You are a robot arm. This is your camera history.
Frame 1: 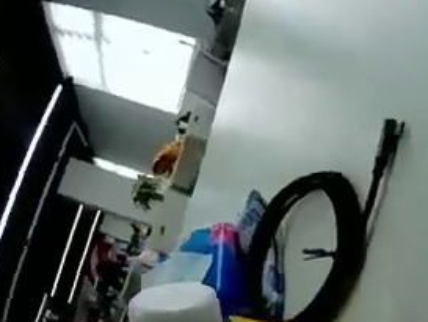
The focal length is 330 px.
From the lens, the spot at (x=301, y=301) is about 222 mm away.
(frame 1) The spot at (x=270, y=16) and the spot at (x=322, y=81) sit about 465 mm from each other.
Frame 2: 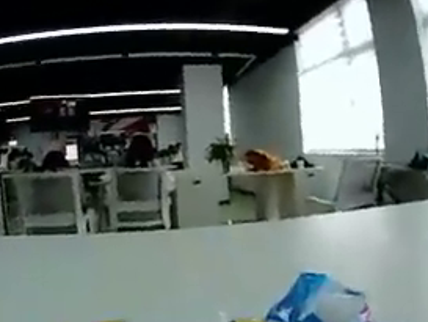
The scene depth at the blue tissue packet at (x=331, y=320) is 278 mm.
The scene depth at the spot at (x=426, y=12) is 2343 mm.
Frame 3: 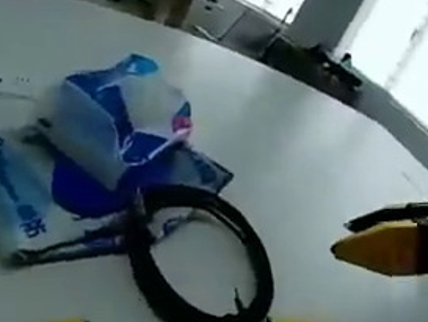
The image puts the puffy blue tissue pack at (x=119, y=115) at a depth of 243 mm.
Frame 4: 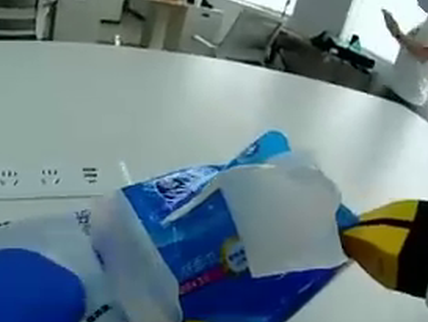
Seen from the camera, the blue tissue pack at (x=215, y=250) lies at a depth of 122 mm.
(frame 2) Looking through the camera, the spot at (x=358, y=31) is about 3458 mm away.
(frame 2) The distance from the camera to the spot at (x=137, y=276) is 591 mm.
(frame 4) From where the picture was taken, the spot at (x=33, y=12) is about 2062 mm away.
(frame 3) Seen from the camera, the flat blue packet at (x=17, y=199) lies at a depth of 191 mm.
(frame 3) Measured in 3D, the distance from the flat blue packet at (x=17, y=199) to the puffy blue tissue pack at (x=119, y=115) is 98 mm.
